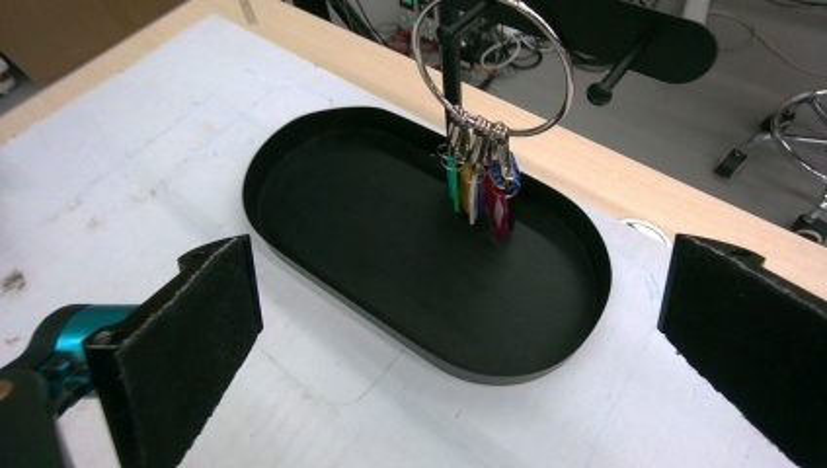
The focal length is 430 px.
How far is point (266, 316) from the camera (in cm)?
31.5
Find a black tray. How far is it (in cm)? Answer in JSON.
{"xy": [492, 303], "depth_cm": 30.3}
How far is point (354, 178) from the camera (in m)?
0.372
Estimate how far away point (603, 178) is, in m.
0.374
